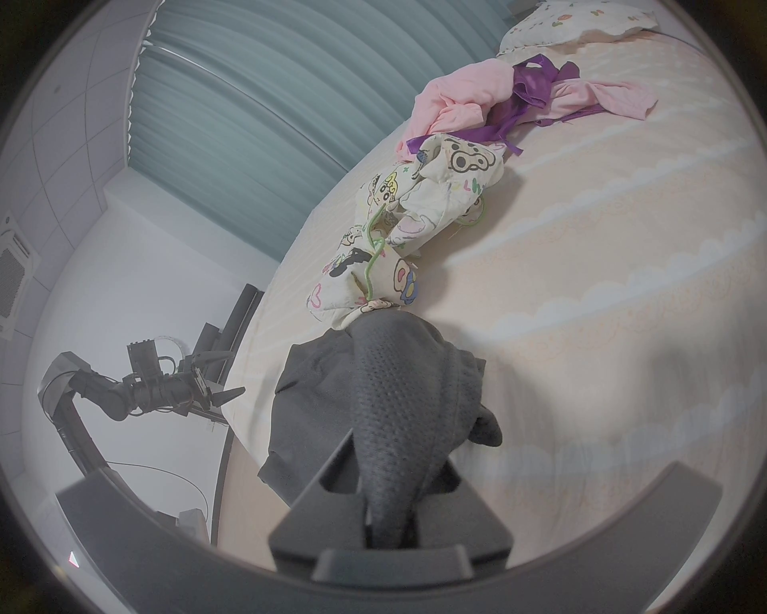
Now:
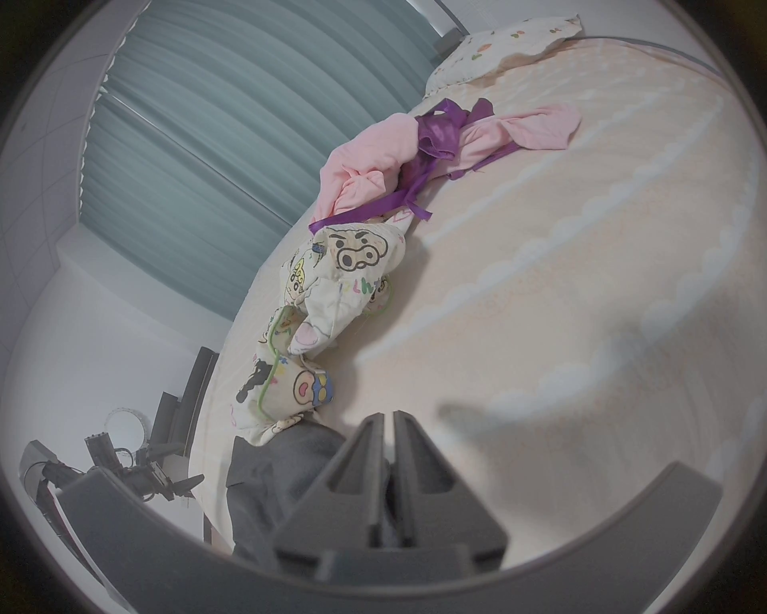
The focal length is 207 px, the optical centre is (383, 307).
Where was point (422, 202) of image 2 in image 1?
[511, 141]
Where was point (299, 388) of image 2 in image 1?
[398, 272]
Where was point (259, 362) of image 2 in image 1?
[355, 249]
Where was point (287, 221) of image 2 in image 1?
[344, 166]
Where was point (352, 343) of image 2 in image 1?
[440, 251]
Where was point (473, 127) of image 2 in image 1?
[563, 84]
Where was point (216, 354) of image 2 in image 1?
[260, 291]
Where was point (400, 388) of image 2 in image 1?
[497, 282]
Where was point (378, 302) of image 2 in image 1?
[470, 216]
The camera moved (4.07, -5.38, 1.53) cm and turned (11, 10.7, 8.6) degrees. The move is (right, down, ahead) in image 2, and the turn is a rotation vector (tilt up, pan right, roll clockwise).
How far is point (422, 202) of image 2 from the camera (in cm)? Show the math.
In image 1: (511, 141)
Lens distortion: too large to triangulate
Depth by eye ~ 22.9 cm
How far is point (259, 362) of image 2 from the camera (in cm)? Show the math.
In image 1: (355, 249)
Lens distortion: too large to triangulate
Depth by eye ~ 15.2 cm
